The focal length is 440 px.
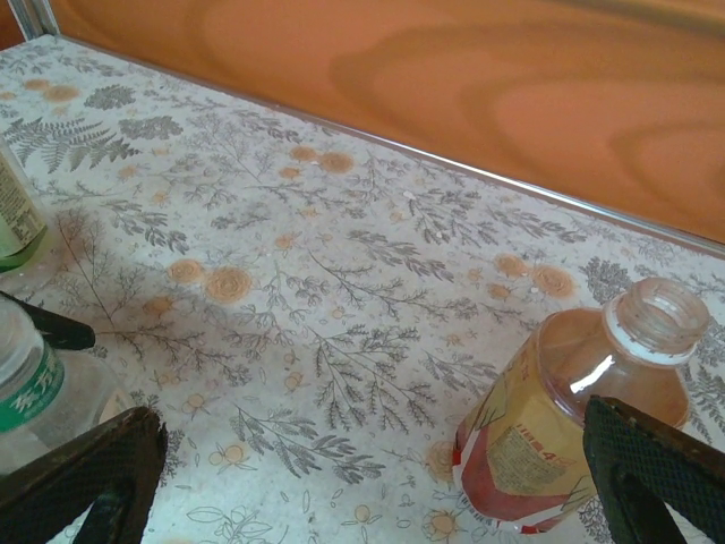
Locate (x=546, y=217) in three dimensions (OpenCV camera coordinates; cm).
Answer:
(19.5, -6.3, 47.0)

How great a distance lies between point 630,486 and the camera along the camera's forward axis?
8.2 cm

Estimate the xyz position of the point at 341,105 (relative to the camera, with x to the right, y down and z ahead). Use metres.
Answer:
(-0.030, -0.221, 0.571)

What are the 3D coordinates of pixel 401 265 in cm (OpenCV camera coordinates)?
(3.4, -1.0, 40.2)

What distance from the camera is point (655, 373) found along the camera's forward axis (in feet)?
0.528

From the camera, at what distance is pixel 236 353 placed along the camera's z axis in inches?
12.90

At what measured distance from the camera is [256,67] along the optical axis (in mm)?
585

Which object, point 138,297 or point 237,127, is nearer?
point 138,297

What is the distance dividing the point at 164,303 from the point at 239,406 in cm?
11.2

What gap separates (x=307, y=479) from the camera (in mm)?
274

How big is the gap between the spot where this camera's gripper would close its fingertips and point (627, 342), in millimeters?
110

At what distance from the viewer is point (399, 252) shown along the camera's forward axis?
0.414 m

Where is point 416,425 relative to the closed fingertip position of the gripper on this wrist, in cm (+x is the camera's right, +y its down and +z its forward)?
(3.4, 7.1, 20.8)

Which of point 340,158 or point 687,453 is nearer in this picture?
point 687,453

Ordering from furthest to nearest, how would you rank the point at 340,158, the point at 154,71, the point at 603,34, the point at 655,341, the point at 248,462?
the point at 154,71 > the point at 340,158 > the point at 603,34 > the point at 248,462 > the point at 655,341

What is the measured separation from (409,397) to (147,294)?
22.3 cm

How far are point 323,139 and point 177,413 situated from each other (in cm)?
35.2

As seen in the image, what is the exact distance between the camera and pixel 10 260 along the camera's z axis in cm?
31.2

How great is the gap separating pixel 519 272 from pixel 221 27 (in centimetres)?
48.5

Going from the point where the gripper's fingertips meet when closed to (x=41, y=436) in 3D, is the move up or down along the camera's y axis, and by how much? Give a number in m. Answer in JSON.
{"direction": "down", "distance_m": 0.033}

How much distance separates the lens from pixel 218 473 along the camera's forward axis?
0.891ft

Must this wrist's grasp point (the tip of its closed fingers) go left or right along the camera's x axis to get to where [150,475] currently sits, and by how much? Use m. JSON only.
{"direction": "left", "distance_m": 0.046}

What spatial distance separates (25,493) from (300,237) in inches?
14.18

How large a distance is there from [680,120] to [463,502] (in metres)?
0.415

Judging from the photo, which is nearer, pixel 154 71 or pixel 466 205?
pixel 466 205

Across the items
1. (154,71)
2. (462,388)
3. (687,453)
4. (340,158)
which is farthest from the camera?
(154,71)

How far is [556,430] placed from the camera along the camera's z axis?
17.8 centimetres
